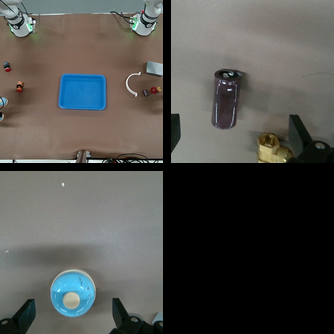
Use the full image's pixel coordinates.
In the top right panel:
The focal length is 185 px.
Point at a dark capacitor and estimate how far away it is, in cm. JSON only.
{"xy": [226, 99], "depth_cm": 19.4}
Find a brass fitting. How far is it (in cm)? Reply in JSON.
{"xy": [272, 148], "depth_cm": 20.8}
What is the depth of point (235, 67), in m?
0.212
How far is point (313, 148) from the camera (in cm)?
10.2
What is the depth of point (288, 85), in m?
0.209
